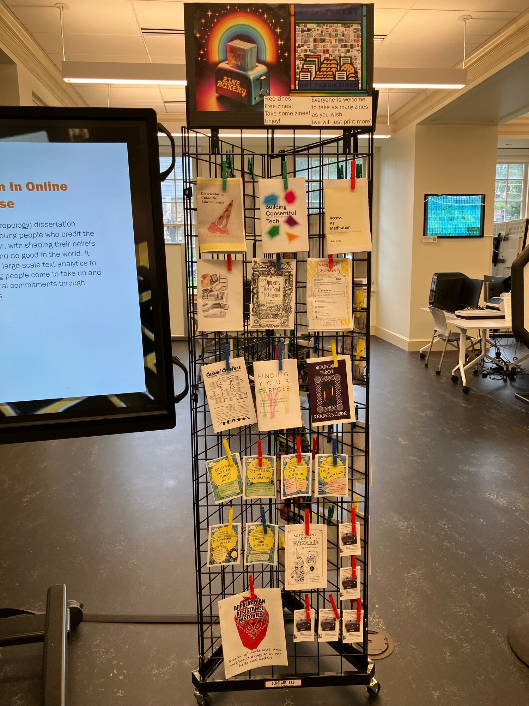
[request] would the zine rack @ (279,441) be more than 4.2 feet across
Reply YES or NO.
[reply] NO.
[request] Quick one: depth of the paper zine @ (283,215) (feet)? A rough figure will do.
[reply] 6
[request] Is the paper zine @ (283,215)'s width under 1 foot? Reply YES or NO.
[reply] YES.
